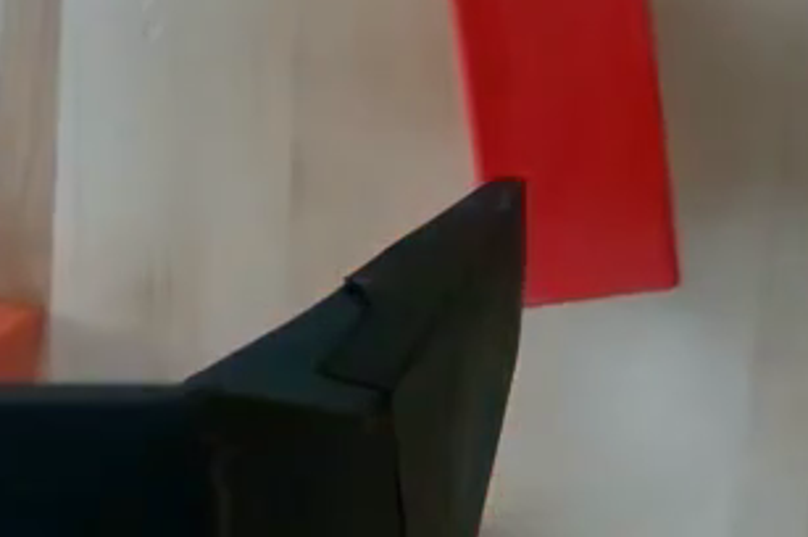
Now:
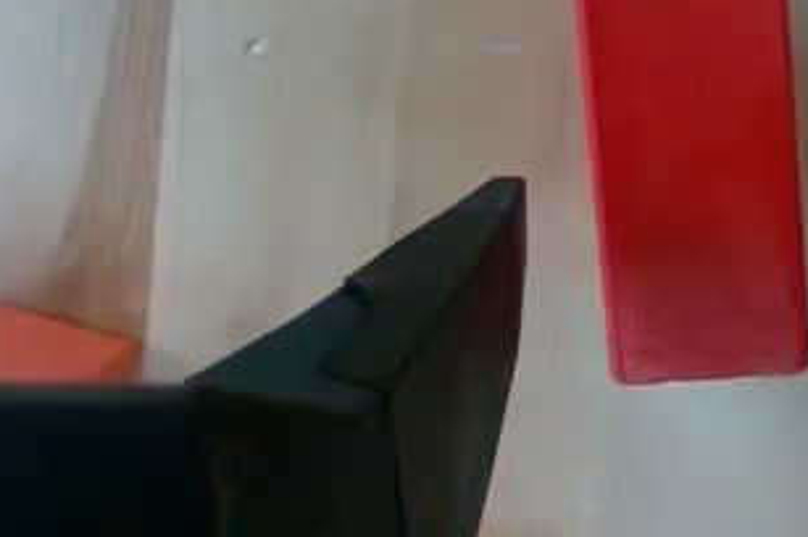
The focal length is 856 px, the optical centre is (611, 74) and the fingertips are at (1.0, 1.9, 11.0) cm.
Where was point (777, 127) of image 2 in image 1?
[633, 63]
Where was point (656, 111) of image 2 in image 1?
[521, 53]
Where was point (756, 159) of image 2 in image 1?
[615, 94]
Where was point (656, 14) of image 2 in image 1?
out of view
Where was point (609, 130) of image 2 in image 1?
[482, 77]
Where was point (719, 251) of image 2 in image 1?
[587, 182]
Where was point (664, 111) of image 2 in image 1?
[529, 53]
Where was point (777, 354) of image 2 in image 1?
[645, 274]
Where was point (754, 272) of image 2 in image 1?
[620, 200]
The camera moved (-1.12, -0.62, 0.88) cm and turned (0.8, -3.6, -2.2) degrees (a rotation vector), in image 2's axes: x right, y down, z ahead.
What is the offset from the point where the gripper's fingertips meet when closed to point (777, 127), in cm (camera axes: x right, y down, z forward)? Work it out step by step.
Same point in image 1: (633, 63)
Lens distortion: small
With the camera's turn undone = (633, 63) rotated by (-0.8, 3.6, 2.2) degrees = (687, 77)
Disparity in x = 687 − 777 = -90 px
Pixels from centre = 687 − 611 = 76 px
Depth = (focal length × move right − pixels from centre × move ahead) / disparity = (856 × (-1.12) − 76 × 0.88) / (-90) = (-958.72 − 66.88) / (-90) = -1025.6 / (-90) = 11.4 cm
Right of the camera = (x − centre x) × depth / focal length = (777 − 611) × 11.4 / 856 = 2.2 cm
Down from the camera = (y − centre y) × depth / focal length = (127 − 74) × 11.4 / 856 = 0.7 cm
Offset = (right, down, depth) − fingertips = (2.2, 0.7, 11.4) − (1.0, 1.9, 11.0) = (1.2, -1.2, 0.4) cm
Would closing now pinch that exact spot? maybe
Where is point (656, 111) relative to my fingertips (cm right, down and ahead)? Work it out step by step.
Same point in image 1: (521, 53)
Lens distortion: small
With the camera's turn undone = (521, 53) rotated by (-0.8, 3.6, 2.2) degrees = (576, 63)
Disparity in x = 576 − 656 = -80 px
Pixels from centre = 576 − 611 = -35 px
Depth = (focal length × move right − pixels from centre × move ahead) / disparity = (856 × (-1.12) − (-35) × 0.88) / (-80) = (-958.72 − (-30.8)) / (-80) = -927.92 / (-80) = 11.6 cm
Right of the camera = (x − centre x) × depth / focal length = (656 − 611) × 11.6 / 856 = 0.6 cm
Down from the camera = (y − centre y) × depth / focal length = (111 − 74) × 11.6 / 856 = 0.5 cm
Offset = (right, down, depth) − fingertips = (0.6, 0.5, 11.6) − (1.0, 1.9, 11.0) = (-0.4, -1.4, 0.6) cm
Would closing now pinch that exact spot? maybe
